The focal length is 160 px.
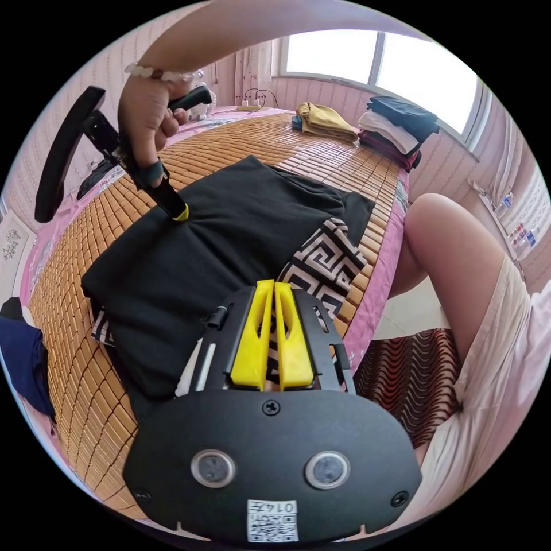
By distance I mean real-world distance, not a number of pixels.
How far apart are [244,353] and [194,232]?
23.6 centimetres

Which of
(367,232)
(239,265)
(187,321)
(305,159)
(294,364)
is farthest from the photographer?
(305,159)

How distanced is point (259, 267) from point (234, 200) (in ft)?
0.488

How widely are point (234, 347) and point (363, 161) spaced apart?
2.400 feet

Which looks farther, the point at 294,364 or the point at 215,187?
the point at 215,187

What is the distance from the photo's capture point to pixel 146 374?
14.0cm

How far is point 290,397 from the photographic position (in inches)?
1.93

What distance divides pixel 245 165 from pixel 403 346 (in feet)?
2.024

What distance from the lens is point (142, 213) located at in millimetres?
300

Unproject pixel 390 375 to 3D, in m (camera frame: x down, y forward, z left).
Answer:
(0.255, 0.333, -0.307)

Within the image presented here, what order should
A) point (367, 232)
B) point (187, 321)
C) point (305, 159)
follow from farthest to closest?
point (305, 159) → point (367, 232) → point (187, 321)

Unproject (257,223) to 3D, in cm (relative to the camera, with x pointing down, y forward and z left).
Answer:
(-9.2, 24.8, 3.1)

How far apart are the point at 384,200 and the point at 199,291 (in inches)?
19.11

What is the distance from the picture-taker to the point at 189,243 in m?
0.228

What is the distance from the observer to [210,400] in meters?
0.046

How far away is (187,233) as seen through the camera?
0.236 metres

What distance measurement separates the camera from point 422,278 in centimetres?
40.4

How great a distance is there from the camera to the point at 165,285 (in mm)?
193

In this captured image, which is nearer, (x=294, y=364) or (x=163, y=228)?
(x=294, y=364)

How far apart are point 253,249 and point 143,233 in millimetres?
217

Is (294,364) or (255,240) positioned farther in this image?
(255,240)

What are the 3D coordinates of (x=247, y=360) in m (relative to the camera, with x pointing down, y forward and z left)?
(0.036, 0.068, 0.014)

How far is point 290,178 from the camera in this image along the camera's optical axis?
310 millimetres
